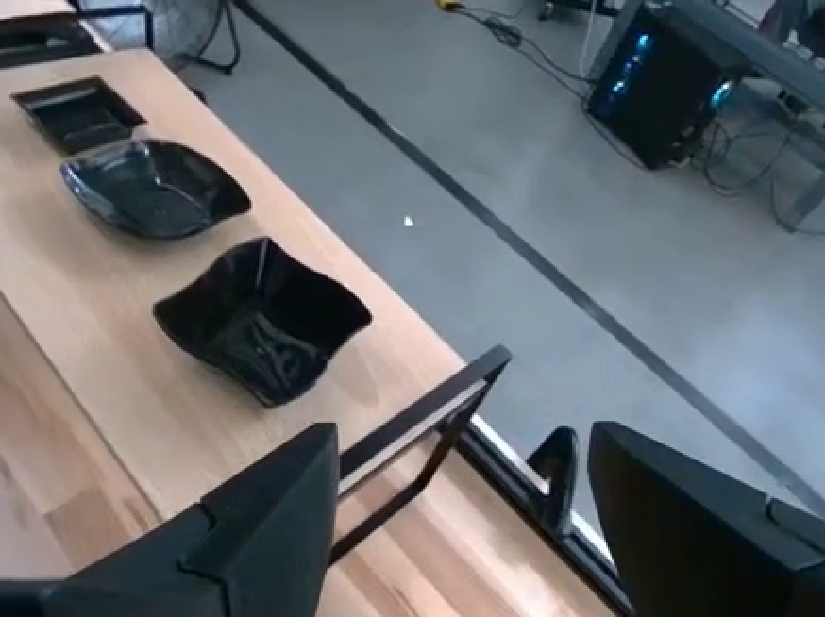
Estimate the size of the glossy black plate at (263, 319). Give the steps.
Physical size ≈ 8.6 cm
Edge pixels: (208, 268), (322, 371)
Size in pixels = √((322 − 208)² + (371 − 268)²) = 154 px
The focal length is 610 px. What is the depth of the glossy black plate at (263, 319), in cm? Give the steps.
Depth = focal length × physical size ÷ size in pixels = 610 × 8.6 ÷ 154 = 34.1 cm
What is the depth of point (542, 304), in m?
1.95
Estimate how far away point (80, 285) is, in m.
0.35
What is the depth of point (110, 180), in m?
0.37
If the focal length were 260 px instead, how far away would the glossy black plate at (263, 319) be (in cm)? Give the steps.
Depth = focal length × physical size ÷ size in pixels = 260 × 8.6 ÷ 154 = 14.5 cm
